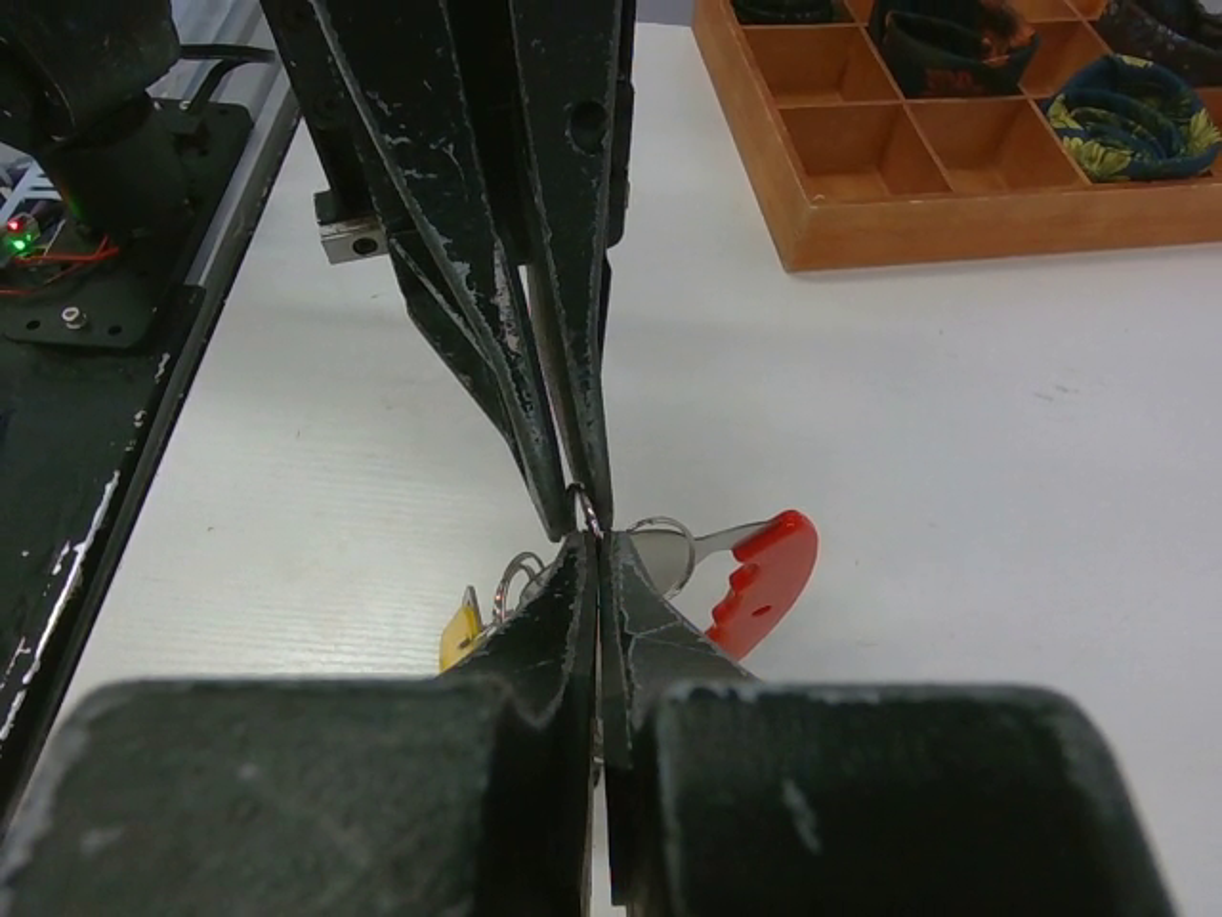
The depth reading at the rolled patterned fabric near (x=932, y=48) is 0.442 m.
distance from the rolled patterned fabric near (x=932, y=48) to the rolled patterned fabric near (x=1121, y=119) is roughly 0.129 m
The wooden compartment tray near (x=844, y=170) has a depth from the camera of 0.477 m.
